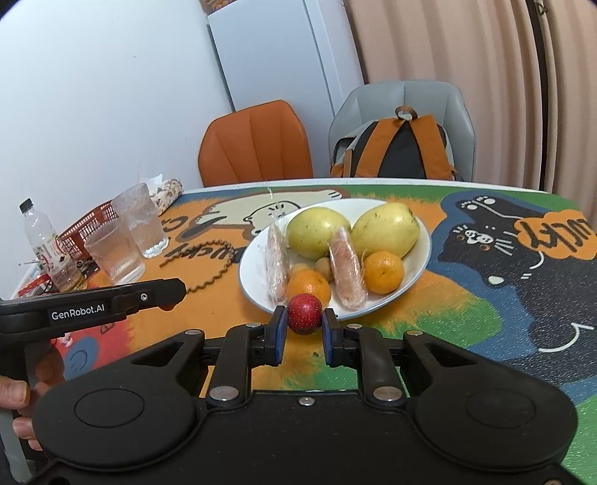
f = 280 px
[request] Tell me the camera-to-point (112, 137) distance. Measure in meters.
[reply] 0.738 m.
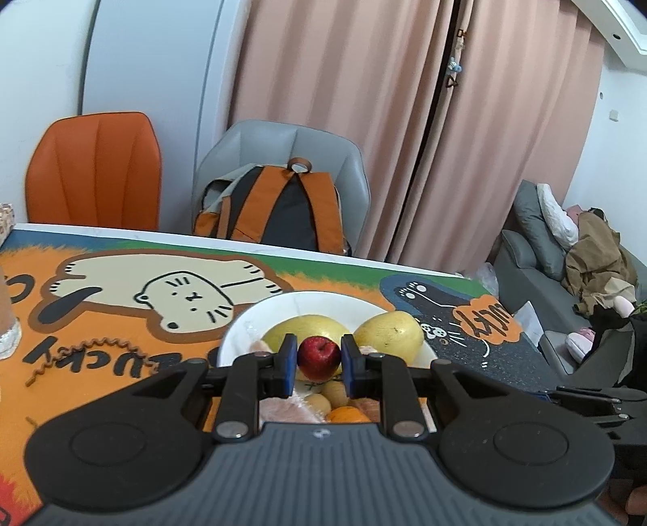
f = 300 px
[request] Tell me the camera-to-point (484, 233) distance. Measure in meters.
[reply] 1.829 m.
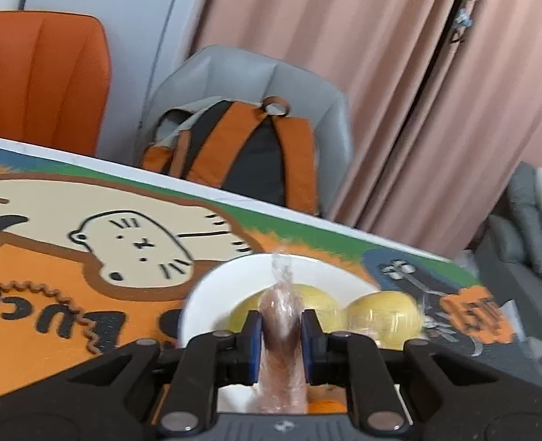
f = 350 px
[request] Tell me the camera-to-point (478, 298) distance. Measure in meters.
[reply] 0.459 m.
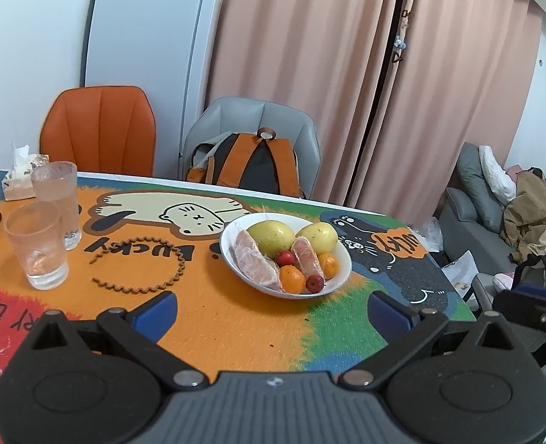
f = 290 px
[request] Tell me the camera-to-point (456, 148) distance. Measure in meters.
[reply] 1.822 m.
